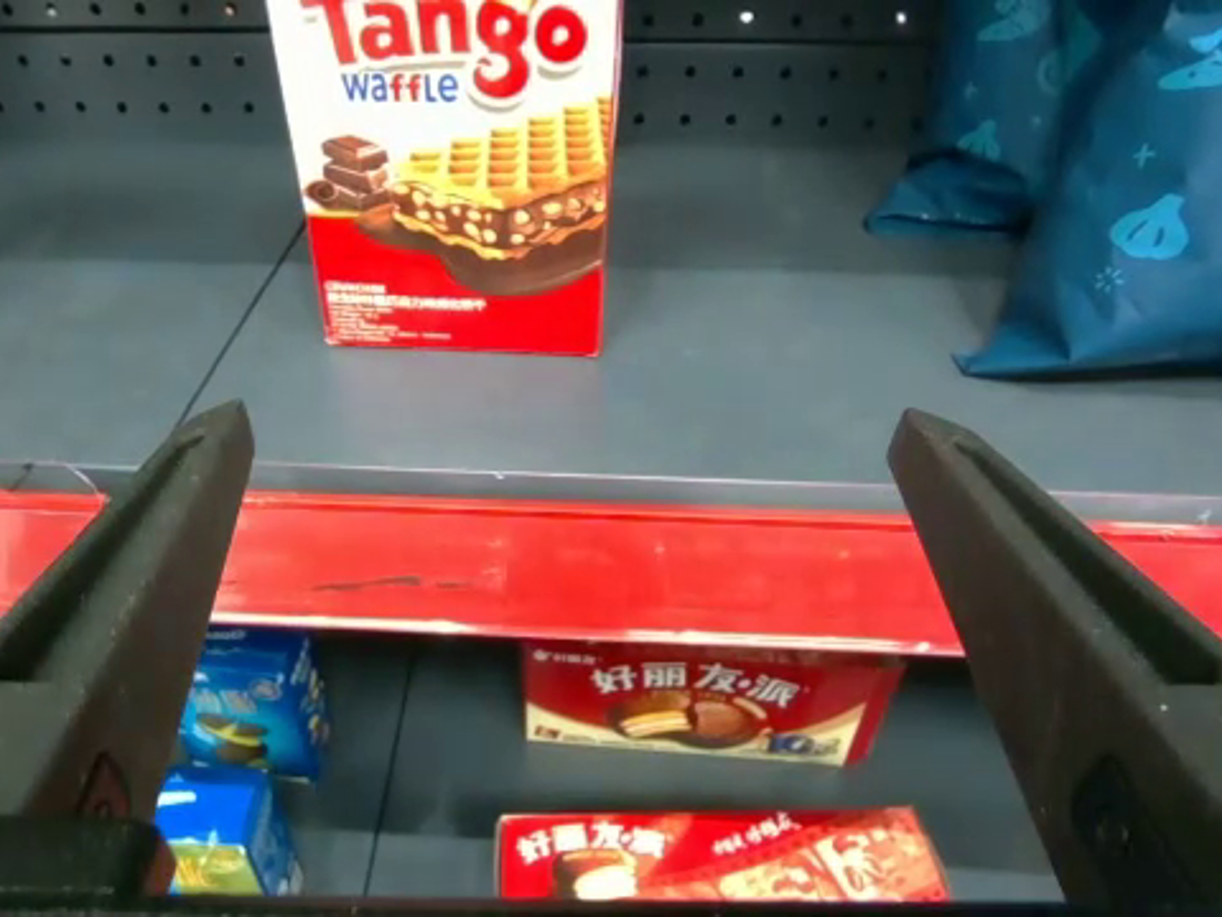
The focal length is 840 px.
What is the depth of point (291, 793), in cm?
61.3
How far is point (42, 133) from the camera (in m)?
0.500
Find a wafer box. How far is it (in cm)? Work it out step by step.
Location: (451, 92)
Edge pixels: (299, 177), (609, 177)
Size in pixels = 609 - 299 = 310 px
Physical size ≈ 10.3 cm
Distance from the camera = focal length × physical size / size in pixels = 840 × 10.3 / 310 = 27.9 cm
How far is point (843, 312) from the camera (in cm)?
32.6
